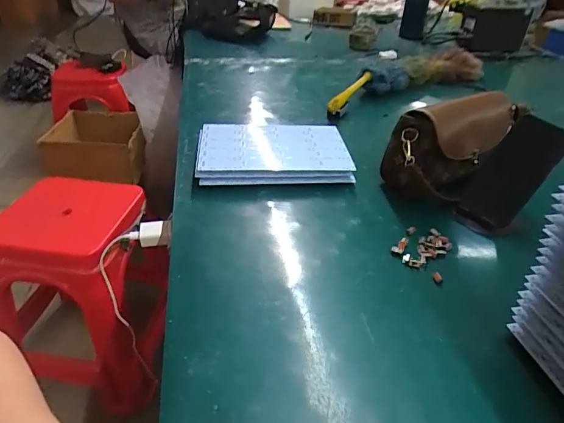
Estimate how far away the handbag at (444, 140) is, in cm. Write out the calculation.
Edges: (490, 91), (409, 196)
Real span ≈ 20.1 cm
Span in the image = sqrt((490 - 409)^2 + (196 - 91)^2) = 133 px
Focal length ≈ 420 px
Distance = focal length * real span / span in the image = 420 * 20.1 / 133 = 63.5 cm
